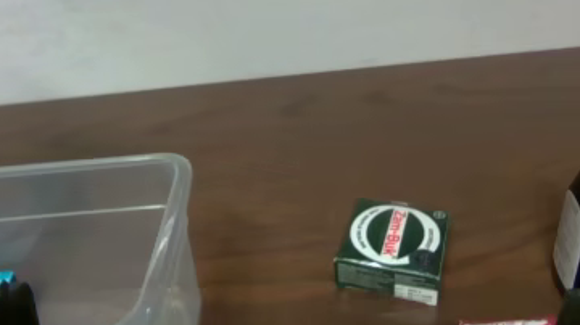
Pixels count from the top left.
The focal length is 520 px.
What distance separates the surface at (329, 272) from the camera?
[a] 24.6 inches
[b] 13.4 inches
b
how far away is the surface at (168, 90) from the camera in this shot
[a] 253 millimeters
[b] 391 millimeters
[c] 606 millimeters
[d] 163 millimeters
c
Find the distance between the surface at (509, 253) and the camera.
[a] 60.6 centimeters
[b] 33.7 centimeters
b
